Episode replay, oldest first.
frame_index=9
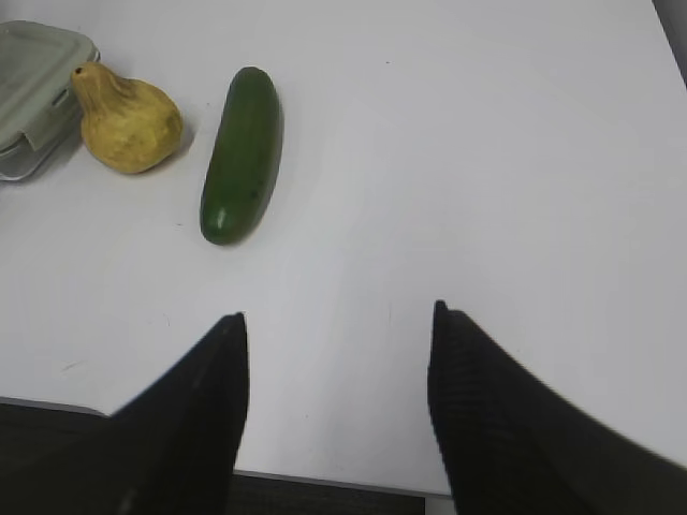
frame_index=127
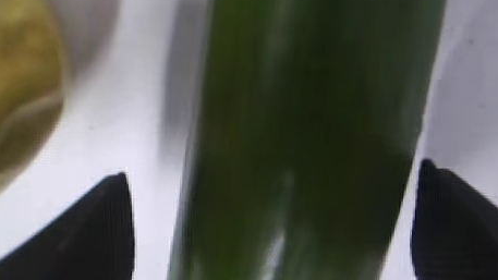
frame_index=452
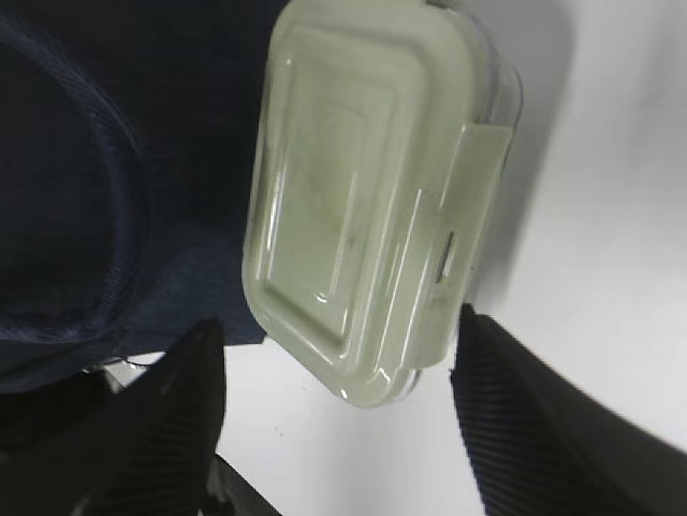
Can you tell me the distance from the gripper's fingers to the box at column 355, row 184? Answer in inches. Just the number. 3.0
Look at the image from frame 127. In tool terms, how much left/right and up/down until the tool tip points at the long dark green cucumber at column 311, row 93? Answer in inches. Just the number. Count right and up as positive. [0.3, 1.3]
